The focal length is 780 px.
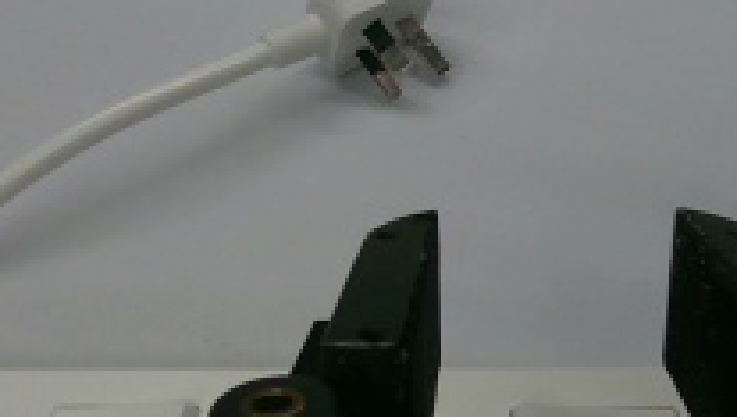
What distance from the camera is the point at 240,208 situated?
0.729ft

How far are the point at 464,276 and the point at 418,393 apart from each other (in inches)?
4.42

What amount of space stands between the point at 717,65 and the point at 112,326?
0.608ft

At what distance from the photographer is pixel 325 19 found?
0.750 feet

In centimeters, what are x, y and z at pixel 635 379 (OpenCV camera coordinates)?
(4.9, 3.1, 13.6)

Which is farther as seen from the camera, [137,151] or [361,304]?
[137,151]

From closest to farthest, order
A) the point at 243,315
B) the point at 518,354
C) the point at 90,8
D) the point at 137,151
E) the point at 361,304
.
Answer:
1. the point at 361,304
2. the point at 518,354
3. the point at 243,315
4. the point at 137,151
5. the point at 90,8

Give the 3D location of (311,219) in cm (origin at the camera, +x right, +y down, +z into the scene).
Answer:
(-1.4, 0.3, 21.4)

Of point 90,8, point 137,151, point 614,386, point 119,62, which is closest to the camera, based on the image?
point 614,386

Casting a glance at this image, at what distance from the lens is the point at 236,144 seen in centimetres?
24.1

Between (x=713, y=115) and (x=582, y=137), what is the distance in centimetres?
3.9

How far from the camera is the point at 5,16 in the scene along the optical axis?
0.32 meters

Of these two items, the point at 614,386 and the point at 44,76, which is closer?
the point at 614,386

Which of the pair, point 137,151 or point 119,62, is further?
point 119,62

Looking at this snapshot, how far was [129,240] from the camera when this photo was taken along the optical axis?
222 mm

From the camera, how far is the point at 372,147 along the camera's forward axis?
22.8cm

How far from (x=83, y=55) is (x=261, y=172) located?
0.10m

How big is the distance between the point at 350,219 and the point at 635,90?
0.306 ft

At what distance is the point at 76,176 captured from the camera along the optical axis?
24.5cm

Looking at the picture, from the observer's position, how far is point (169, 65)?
0.903 ft

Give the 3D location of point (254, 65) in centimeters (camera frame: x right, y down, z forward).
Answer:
(-3.1, -4.0, 22.8)

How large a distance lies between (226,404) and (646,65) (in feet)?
0.65

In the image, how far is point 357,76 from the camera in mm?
253
